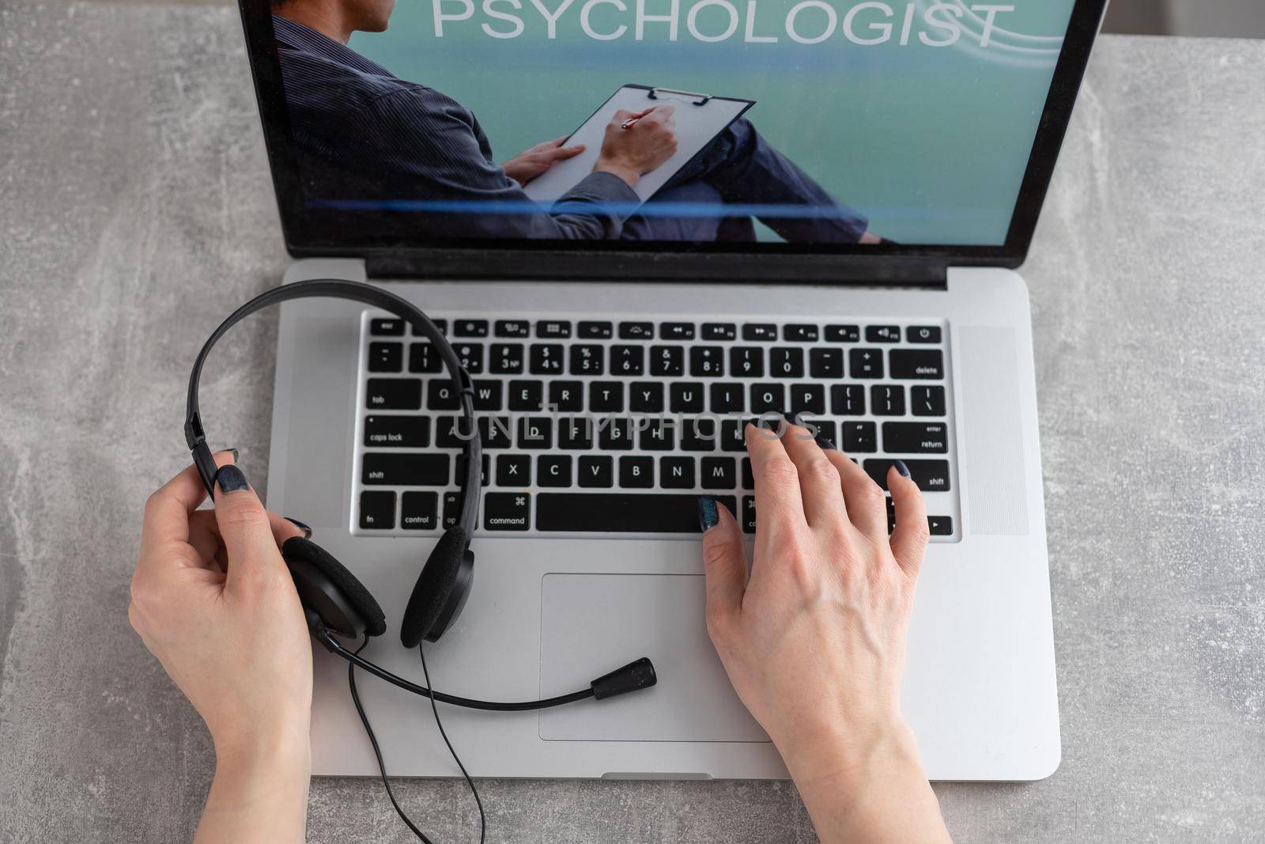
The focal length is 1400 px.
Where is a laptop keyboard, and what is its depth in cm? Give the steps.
Pixel: (639, 418)
Endpoints: (360, 433), (948, 398)
Apparent size = sqrt((948 - 360)**2 + (433 - 398)**2) = 589 px
Real size ~ 27.2 cm
Distance = focal length * real size / apparent size = 1400 * 27.2 / 589 = 64.7 cm
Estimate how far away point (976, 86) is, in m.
0.60
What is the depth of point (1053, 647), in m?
0.62
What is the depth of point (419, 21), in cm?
58.7
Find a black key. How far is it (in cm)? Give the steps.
Pixel: (620, 512)
Endpoints: (537, 512), (734, 510)
Apparent size = sqrt((734 - 537)**2 + (512 - 510)**2) = 197 px
Real size ~ 8.9 cm
Distance = focal length * real size / apparent size = 1400 * 8.9 / 197 = 63.2 cm
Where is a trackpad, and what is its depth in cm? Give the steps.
Pixel: (626, 635)
Endpoints: (543, 600), (768, 739)
Apparent size = sqrt((768 - 543)**2 + (739 - 600)**2) = 264 px
Real size ~ 11.6 cm
Distance = focal length * real size / apparent size = 1400 * 11.6 / 264 = 61.5 cm
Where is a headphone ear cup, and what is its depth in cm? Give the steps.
Pixel: (439, 590)
Endpoints: (413, 647), (465, 531)
Apparent size = sqrt((465 - 413)**2 + (647 - 531)**2) = 127 px
Real size ~ 5.3 cm
Distance = focal length * real size / apparent size = 1400 * 5.3 / 127 = 58.4 cm
